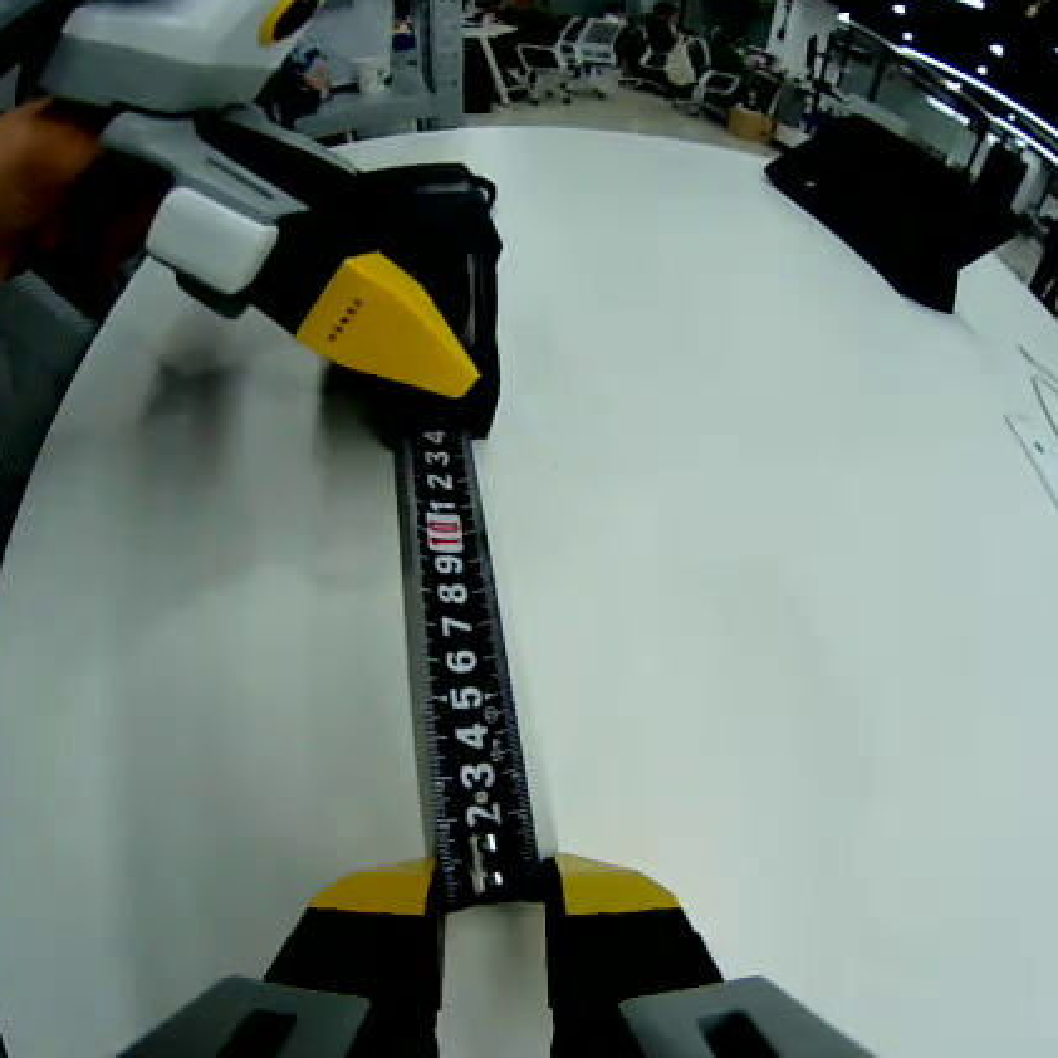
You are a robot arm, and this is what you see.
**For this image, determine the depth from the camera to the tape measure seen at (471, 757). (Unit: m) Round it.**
About 0.12m.

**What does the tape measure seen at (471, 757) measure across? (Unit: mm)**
About 23mm.

